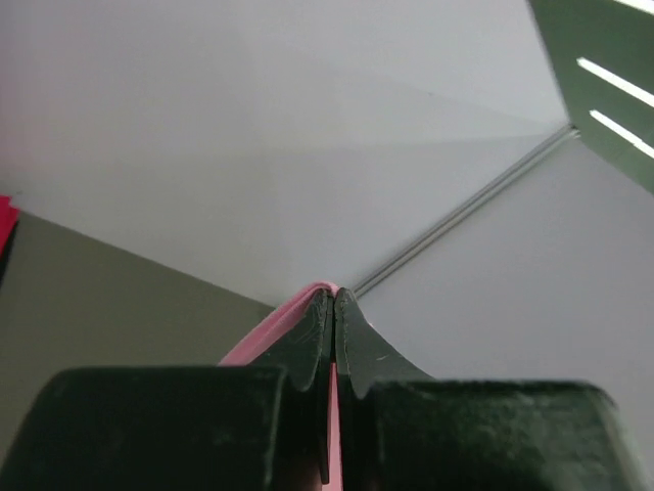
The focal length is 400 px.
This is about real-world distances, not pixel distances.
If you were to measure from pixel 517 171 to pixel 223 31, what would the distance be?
2.648ft

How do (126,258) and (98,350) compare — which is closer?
(98,350)

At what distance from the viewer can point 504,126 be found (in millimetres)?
948

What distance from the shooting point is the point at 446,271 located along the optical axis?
1.102 m

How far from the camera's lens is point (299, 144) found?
2.699ft

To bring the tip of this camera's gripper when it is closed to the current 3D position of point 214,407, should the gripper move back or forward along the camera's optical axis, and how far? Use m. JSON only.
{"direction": "back", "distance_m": 0.117}

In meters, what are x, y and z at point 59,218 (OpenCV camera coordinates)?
(-0.540, -0.055, 0.783)

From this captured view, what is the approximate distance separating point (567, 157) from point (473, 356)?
0.559 meters

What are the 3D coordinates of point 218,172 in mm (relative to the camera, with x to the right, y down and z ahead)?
(-233, -150, 814)

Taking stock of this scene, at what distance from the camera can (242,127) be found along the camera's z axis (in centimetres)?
75.8

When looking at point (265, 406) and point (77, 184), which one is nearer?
point (265, 406)

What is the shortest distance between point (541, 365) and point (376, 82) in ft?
2.297

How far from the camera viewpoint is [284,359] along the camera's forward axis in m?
0.082

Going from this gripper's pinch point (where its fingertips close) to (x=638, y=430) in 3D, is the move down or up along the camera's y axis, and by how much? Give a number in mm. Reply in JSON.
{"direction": "down", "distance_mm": 325}

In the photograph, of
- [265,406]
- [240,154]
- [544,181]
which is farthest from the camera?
[544,181]

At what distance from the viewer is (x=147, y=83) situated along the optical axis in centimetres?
65.3

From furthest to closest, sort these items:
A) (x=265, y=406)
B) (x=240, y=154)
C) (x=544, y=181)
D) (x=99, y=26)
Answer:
(x=544, y=181) > (x=240, y=154) > (x=99, y=26) > (x=265, y=406)

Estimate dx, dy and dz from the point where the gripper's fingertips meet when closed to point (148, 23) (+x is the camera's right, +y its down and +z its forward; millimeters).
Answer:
(-276, -353, 442)

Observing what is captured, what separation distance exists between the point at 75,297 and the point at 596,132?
1133 millimetres

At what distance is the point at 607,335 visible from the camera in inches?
32.39

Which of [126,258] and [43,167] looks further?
[126,258]

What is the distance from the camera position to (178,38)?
618 millimetres

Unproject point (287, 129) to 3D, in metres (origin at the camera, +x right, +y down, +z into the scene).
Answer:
(-0.088, -0.231, 0.788)

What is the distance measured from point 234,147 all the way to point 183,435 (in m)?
0.802

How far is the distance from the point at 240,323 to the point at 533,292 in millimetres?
729

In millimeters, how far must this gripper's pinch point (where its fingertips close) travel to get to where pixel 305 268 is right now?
972

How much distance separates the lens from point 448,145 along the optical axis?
0.941 meters
